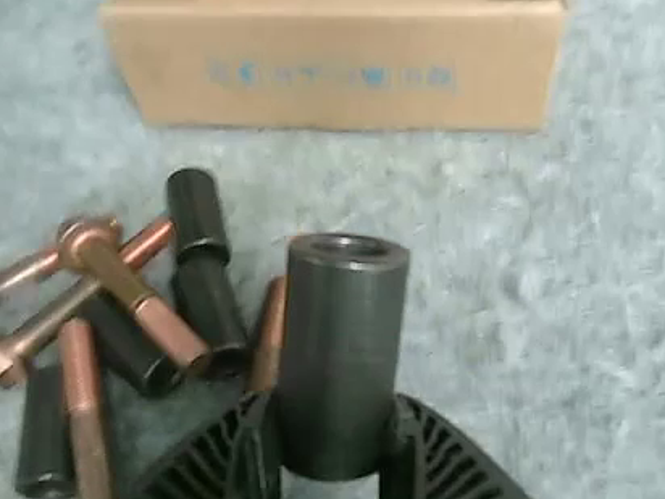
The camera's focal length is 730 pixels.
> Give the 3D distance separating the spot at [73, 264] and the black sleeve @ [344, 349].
About 155mm
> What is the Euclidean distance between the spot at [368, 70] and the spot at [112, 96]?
About 115mm
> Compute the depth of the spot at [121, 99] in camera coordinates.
About 296mm
